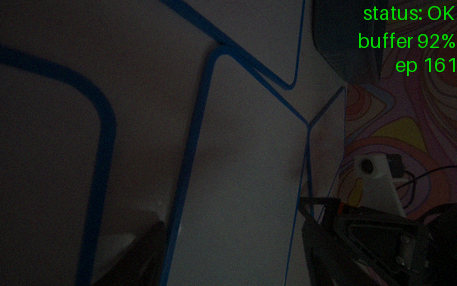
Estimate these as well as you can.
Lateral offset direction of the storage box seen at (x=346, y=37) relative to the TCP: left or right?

right

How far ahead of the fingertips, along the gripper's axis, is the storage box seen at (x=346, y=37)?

19.3 cm

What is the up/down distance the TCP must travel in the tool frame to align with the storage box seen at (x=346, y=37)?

10.8 cm up

